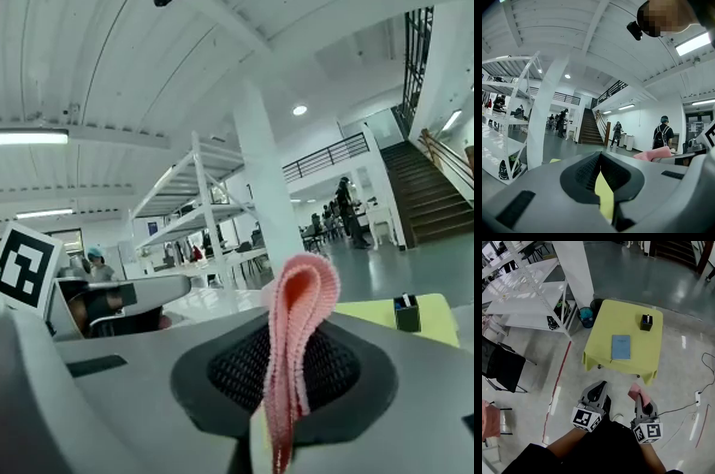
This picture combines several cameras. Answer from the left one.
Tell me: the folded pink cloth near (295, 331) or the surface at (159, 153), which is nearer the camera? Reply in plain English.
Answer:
Between the folded pink cloth near (295, 331) and the surface at (159, 153), the one closer to the camera is the folded pink cloth near (295, 331).
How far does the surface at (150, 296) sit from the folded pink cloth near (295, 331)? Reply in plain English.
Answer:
distance from the folded pink cloth near (295, 331) to the surface at (150, 296) is roughly 0.15 meters
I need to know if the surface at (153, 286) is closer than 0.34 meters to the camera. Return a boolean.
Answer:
true
